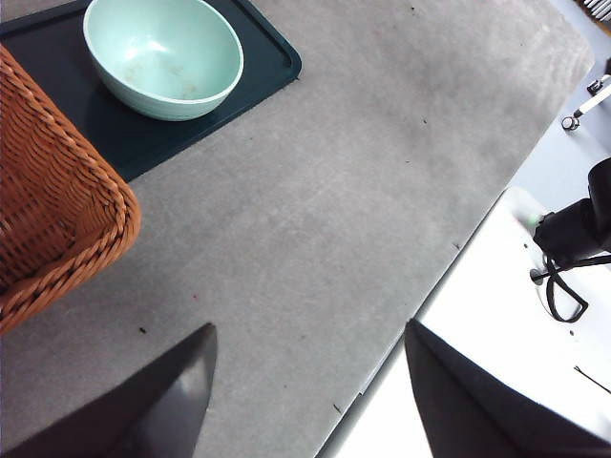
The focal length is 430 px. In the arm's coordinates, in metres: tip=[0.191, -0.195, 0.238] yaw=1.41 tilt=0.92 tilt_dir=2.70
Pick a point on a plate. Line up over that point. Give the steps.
Plate: at (268, 52)
Spot straight below the gripper: (206, 418)
Error right in the picture ≈ 0.021 m
Error up in the picture ≈ 0.357 m
Picture right, in the arm's axes = (cos(yaw), sin(yaw)) = (cos(1.41), sin(1.41)) = (0.160, 0.987)
Picture up, in the arm's axes = (-sin(yaw), cos(yaw)) = (-0.987, 0.160)
Move = error right × picture right + error up × picture up = 0.021 × (0.160, 0.987) + 0.357 × (-0.987, 0.160) = (-0.349, 0.078) m
New position = tip + move = (0.191, -0.195) + (-0.349, 0.078) = (-0.158, -0.117) m
Distance to move = √((-0.349)² + 0.078²) = 0.358 m
Already lined up (within 0.02 m)? 0.358 ≥ 0.02, so no
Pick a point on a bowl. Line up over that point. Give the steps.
Bowl: at (163, 56)
Spot straight below the gripper: (206, 418)
Error right in the picture ≈ -0.077 m
Error up in the picture ≈ 0.300 m
Picture right, in the arm's axes = (cos(yaw), sin(yaw)) = (cos(1.41), sin(1.41)) = (0.160, 0.987)
Picture up, in the arm's axes = (-sin(yaw), cos(yaw)) = (-0.987, 0.160)
Move = error right × picture right + error up × picture up = -0.077 × (0.160, 0.987) + 0.300 × (-0.987, 0.160) = (-0.308, -0.028) m
New position = tip + move = (0.191, -0.195) + (-0.308, -0.028) = (-0.117, -0.223) m
Distance to move = √((-0.308)² + (-0.028)²) = 0.309 m
Already lined up (within 0.02 m)? 0.309 ≥ 0.02, so no
